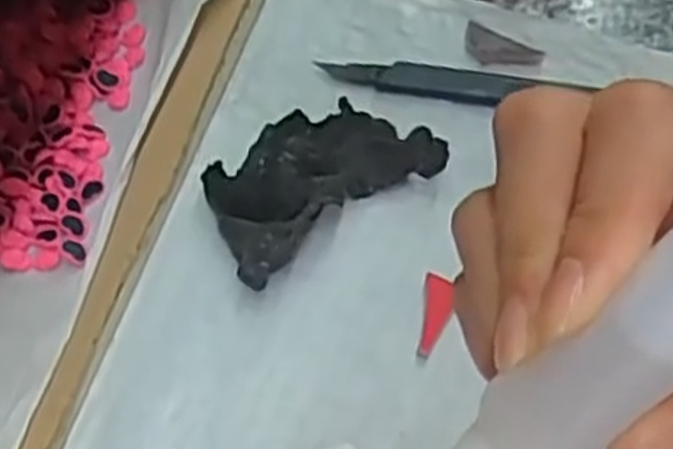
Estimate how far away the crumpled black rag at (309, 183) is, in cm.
43.0
